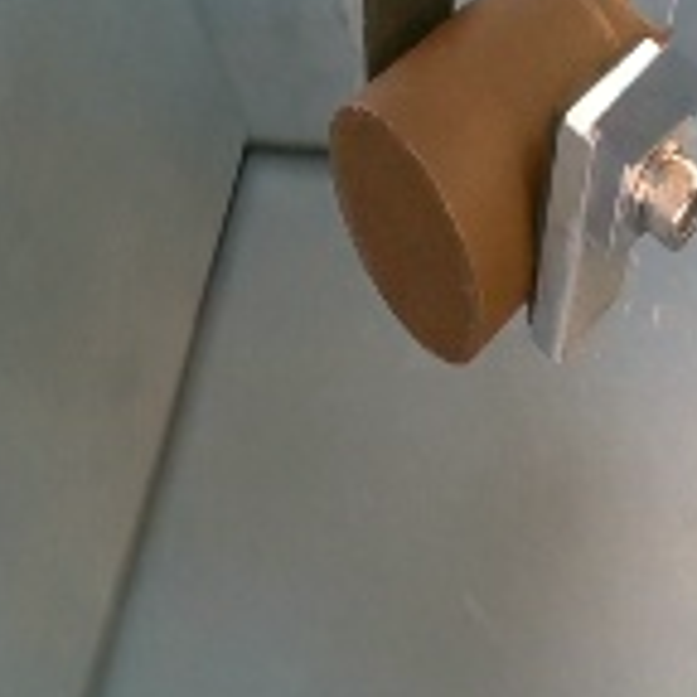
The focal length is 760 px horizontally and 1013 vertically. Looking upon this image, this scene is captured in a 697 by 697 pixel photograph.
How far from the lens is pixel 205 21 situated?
398 mm

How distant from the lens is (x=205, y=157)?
37.8cm

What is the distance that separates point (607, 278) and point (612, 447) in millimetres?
188

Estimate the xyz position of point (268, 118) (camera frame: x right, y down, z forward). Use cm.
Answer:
(-4.0, -8.9, 39.9)

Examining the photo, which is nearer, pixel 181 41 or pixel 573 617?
pixel 573 617

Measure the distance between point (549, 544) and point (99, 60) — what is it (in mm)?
248

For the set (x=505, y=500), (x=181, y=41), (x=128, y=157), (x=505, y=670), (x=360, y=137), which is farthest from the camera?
(x=181, y=41)

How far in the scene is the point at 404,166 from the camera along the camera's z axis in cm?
13.0

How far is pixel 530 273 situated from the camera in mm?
134

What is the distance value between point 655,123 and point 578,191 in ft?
0.044

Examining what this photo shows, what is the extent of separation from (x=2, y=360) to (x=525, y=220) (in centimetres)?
21.8

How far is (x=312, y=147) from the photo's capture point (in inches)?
15.61

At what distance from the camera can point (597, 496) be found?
0.957 ft

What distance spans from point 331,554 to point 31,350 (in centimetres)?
12.5

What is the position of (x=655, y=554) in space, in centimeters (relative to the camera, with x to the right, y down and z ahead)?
(11.7, 5.9, 27.8)

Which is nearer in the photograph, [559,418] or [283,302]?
[559,418]

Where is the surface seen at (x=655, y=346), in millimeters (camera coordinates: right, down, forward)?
(135, -1, 321)

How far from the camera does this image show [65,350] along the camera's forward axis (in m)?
0.301

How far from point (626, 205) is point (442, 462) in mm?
201

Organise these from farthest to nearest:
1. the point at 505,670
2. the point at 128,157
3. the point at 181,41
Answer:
1. the point at 181,41
2. the point at 128,157
3. the point at 505,670

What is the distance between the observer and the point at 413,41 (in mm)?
151

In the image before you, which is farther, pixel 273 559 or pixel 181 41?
pixel 181 41

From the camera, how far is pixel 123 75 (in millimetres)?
355
